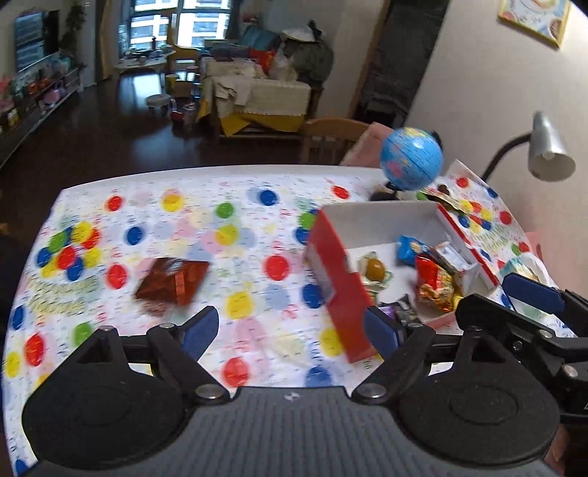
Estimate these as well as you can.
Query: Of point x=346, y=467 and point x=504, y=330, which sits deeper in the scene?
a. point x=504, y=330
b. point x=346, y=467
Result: a.
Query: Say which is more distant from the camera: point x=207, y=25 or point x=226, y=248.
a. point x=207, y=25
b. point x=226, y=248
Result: a.
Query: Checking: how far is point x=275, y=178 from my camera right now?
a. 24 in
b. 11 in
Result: a.
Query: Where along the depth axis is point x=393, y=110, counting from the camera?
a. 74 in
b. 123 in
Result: b.
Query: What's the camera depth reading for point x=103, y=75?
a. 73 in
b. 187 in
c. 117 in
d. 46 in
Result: c.
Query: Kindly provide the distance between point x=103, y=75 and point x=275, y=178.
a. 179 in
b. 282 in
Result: a.
